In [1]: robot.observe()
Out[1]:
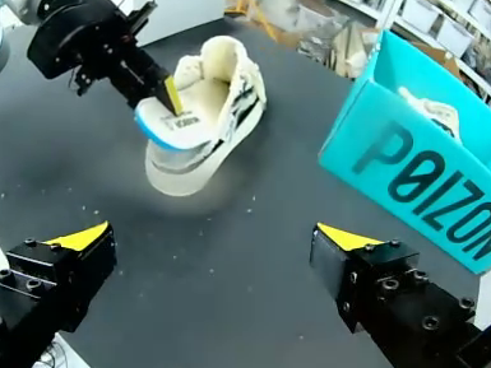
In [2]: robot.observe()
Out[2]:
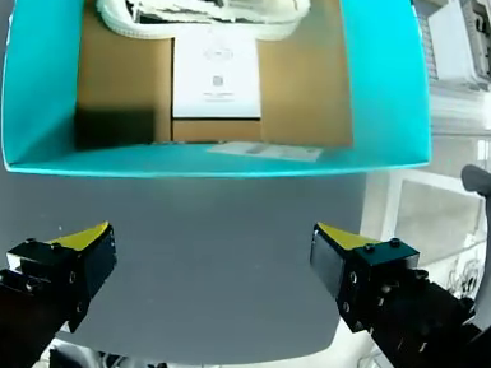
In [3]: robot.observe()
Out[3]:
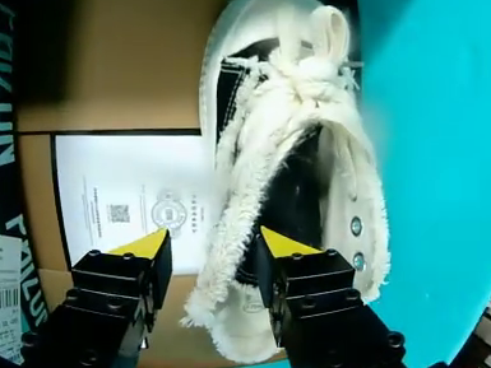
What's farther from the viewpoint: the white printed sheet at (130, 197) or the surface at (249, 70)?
The farther one is the white printed sheet at (130, 197).
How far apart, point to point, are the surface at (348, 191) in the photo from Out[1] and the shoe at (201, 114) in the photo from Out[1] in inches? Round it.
Looks like 9 inches.
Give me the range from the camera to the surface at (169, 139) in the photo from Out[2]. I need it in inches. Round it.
It's roughly 13 inches from the lens.
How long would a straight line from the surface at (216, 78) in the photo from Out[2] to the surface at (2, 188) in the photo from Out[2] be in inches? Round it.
Around 16 inches.
